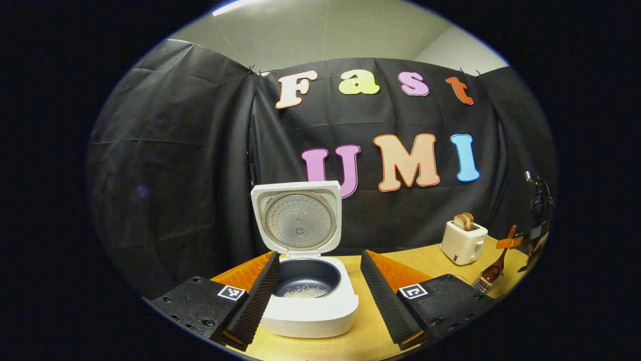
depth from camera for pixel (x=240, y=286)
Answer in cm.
The camera is separated from pixel (x=240, y=286) by 7.4 centimeters.
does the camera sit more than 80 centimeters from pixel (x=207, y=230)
No.
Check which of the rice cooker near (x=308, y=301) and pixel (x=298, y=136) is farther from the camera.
Comparing pixel (x=298, y=136) and the rice cooker near (x=308, y=301), the more distant object is pixel (x=298, y=136).
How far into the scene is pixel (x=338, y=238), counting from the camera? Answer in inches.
Pixel (x=338, y=238) appears at a camera distance of 16.7 inches.
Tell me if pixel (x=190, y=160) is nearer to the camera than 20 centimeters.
No.
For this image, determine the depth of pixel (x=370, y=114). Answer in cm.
Pixel (x=370, y=114) lies at roughly 70.4 centimeters from the camera.
